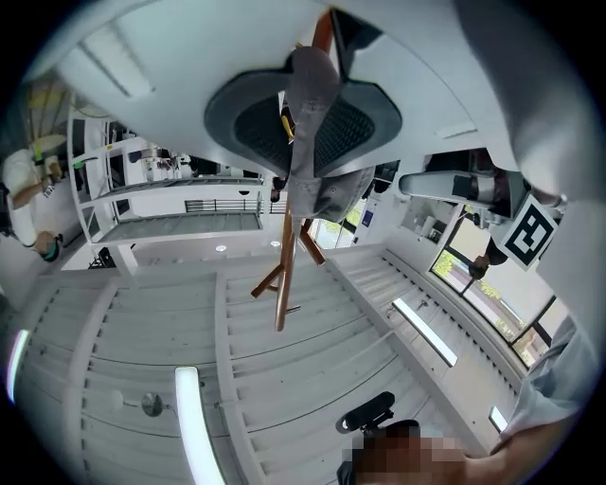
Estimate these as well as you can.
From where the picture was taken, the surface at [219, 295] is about 1.63 m away.
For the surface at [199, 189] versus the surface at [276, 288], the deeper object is the surface at [199, 189].
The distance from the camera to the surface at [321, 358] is 1.34 m.
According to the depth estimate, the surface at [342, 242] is 4.37 m from the camera.
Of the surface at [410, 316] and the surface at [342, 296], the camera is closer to the surface at [410, 316].
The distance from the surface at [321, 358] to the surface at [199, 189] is 2.10 m.
